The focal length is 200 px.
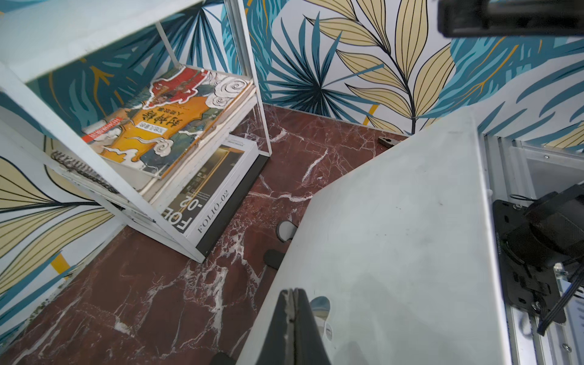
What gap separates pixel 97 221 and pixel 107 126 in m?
0.248

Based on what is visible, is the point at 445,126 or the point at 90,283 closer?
the point at 445,126

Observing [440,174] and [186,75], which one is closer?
[440,174]

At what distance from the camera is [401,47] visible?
1.634ft

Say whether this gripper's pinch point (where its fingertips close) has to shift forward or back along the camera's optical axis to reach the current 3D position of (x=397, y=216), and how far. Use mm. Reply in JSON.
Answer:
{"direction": "forward", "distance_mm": 55}

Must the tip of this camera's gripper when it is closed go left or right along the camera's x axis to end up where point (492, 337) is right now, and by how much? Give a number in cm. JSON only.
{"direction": "right", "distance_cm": 7.3}

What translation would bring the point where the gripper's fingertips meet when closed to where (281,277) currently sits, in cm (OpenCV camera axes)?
(-1.2, 5.5, 14.5)

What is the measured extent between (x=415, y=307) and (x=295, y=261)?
0.149 metres

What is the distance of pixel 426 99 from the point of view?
0.554 meters

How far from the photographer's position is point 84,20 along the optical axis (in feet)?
0.619

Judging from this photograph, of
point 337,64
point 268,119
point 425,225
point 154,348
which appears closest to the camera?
point 425,225

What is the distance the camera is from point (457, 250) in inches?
4.06

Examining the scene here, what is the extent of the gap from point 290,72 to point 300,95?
79mm

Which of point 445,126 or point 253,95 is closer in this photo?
point 445,126

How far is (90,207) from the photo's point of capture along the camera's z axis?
16.96 inches

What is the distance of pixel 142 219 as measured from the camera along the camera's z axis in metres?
0.412

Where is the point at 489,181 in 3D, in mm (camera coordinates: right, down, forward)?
(452, -1, 466)

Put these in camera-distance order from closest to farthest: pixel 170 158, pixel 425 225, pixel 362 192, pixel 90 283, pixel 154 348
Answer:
pixel 425 225 → pixel 362 192 → pixel 170 158 → pixel 154 348 → pixel 90 283

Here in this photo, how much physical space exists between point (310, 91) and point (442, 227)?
0.659 metres

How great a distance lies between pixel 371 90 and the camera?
0.603 meters

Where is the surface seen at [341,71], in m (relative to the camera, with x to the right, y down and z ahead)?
(0.148, -0.306, 0.603)

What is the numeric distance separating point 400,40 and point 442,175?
49.8 cm

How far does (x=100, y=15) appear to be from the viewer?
19.5cm

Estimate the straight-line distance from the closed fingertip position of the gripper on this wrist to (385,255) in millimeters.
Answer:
76

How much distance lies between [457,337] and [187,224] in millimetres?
417

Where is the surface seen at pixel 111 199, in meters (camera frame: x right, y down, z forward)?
(-0.255, 0.023, 0.290)

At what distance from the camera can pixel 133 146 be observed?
0.986 feet
